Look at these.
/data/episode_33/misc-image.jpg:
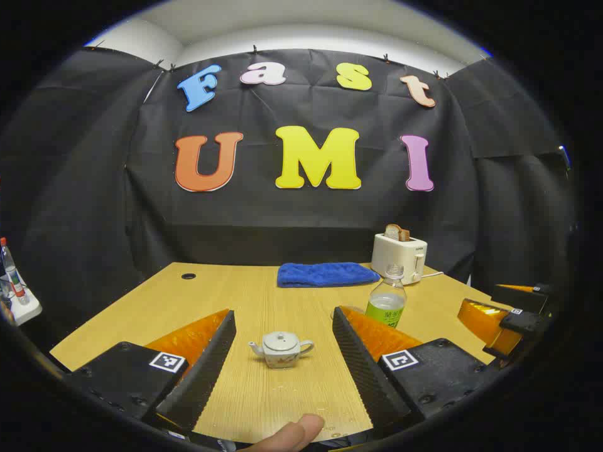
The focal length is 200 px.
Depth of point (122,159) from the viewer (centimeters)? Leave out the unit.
60.0
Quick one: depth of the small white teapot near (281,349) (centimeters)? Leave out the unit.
22.9
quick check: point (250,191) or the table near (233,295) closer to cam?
table near (233,295)
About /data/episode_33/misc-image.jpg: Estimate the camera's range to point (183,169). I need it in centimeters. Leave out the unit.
70.3
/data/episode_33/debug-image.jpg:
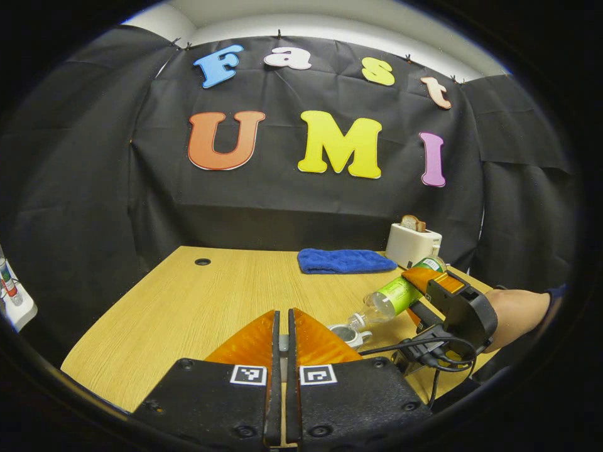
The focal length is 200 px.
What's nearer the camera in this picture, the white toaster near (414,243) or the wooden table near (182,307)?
wooden table
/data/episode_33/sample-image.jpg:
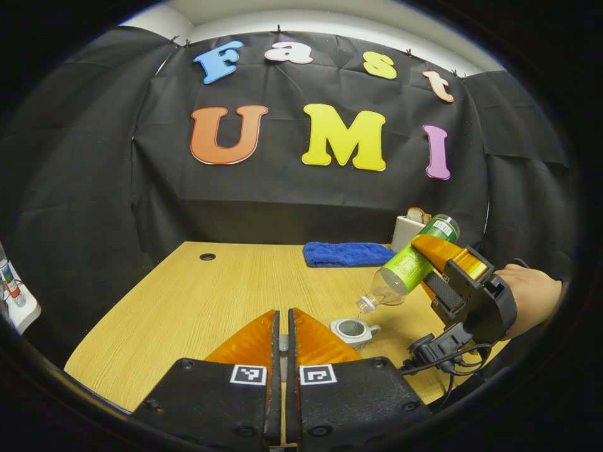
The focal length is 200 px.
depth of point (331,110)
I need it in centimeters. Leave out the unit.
68.1
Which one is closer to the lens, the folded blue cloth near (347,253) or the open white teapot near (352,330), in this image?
open white teapot
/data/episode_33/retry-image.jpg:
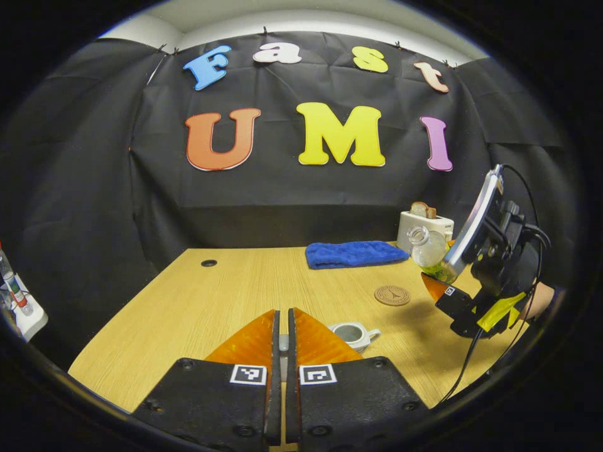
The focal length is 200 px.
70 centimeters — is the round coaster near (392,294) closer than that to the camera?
yes
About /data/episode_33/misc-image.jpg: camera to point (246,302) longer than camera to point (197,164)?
no
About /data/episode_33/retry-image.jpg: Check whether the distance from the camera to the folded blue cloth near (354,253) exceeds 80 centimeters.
no
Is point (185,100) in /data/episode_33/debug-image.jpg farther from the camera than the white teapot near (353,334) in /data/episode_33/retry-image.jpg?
yes
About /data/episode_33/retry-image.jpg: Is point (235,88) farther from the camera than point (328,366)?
yes
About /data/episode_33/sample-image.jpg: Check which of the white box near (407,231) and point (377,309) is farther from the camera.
white box near (407,231)
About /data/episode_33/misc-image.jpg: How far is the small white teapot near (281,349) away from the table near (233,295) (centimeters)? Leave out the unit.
31.2
